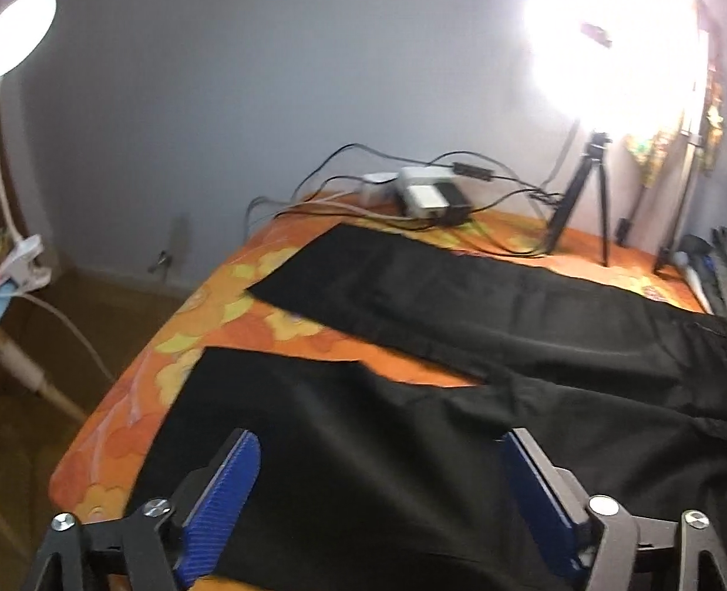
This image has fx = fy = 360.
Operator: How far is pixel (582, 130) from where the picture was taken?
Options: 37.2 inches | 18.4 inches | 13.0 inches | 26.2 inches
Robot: 18.4 inches
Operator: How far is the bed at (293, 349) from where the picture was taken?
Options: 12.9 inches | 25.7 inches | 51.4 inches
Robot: 12.9 inches
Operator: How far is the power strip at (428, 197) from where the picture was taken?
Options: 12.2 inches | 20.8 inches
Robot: 20.8 inches
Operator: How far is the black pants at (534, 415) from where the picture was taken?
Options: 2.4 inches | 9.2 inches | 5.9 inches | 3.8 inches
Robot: 9.2 inches
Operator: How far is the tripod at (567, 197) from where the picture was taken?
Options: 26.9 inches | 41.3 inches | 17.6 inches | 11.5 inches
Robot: 17.6 inches
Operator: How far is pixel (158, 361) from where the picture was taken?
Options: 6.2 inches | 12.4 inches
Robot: 12.4 inches
